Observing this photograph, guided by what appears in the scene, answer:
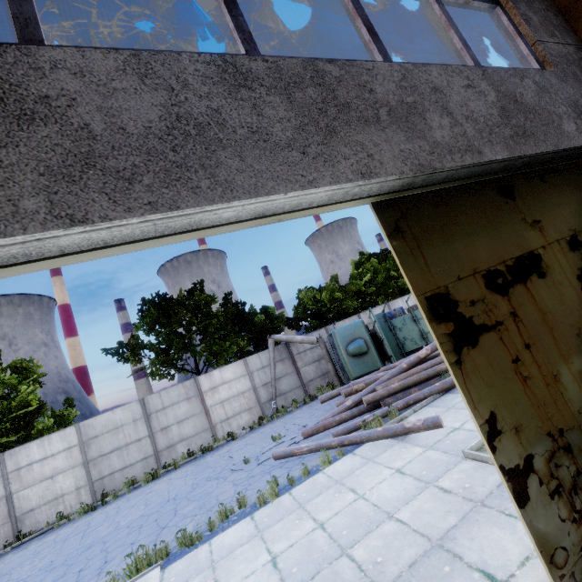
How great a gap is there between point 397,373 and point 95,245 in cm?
1170

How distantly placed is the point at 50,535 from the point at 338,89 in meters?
17.7

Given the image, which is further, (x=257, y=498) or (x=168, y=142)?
(x=257, y=498)

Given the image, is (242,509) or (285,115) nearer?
(285,115)

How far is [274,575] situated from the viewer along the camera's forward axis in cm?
476

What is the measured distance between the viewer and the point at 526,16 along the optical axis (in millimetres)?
3207

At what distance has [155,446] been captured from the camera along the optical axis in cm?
1498

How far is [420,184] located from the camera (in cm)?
204

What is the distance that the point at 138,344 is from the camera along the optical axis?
1902 cm

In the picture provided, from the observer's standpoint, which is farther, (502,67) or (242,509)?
(242,509)

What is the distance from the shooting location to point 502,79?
2572mm

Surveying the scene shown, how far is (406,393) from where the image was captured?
10570 millimetres

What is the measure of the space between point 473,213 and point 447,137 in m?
0.59

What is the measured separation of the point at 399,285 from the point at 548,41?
25.8 meters

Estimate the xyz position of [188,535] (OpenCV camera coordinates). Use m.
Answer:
(-2.35, 5.60, 6.68)

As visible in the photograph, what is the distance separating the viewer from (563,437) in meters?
1.83

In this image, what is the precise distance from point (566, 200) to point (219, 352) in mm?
19148

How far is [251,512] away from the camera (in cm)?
706

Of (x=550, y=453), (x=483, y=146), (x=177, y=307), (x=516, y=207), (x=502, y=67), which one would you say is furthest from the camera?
(x=177, y=307)

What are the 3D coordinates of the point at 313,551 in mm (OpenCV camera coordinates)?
(378, 4417, 4934)

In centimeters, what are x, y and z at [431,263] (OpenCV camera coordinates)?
(93, -18, 193)

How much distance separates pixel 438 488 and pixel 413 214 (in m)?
5.52

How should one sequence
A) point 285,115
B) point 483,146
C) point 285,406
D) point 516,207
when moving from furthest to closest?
point 285,406, point 516,207, point 483,146, point 285,115
